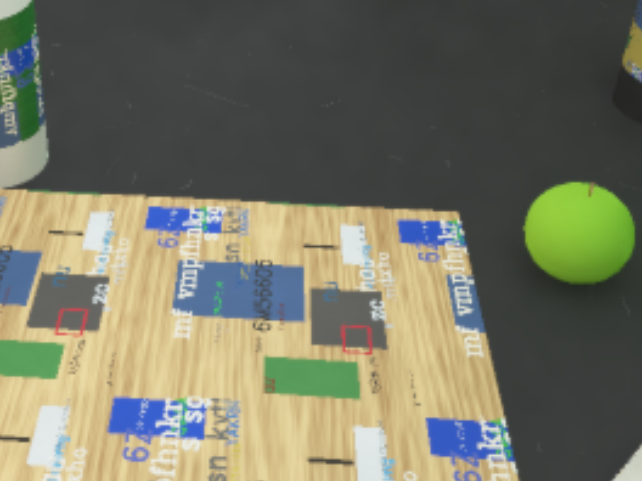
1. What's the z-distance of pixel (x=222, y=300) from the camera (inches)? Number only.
28.7
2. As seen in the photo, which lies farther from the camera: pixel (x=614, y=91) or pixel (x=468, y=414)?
pixel (x=614, y=91)
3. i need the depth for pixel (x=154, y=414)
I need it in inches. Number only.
25.3
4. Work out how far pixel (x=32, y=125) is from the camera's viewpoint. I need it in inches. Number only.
31.2
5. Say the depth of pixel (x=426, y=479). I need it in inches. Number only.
24.8
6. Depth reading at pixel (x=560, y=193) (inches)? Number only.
29.6
